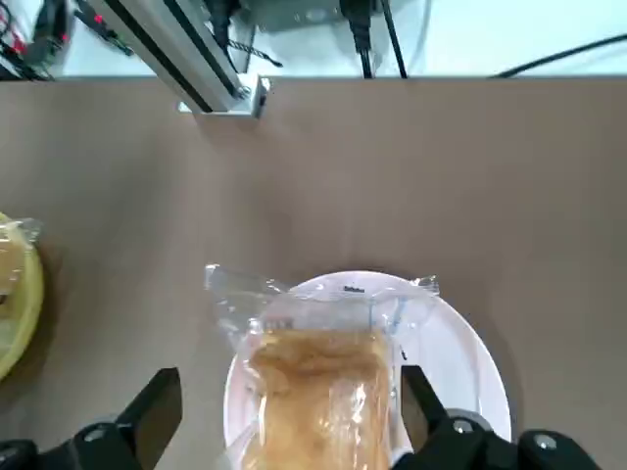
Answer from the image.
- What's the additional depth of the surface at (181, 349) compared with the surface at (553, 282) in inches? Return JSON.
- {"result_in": 1.7}
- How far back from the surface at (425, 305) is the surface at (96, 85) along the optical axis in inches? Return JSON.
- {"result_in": 5.1}
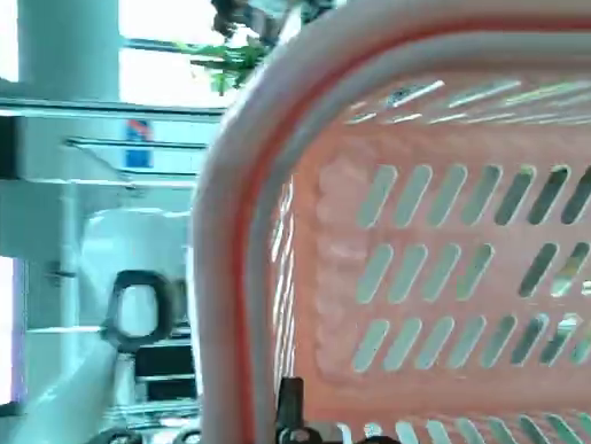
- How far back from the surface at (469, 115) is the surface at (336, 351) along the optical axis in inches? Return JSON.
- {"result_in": 1.5}
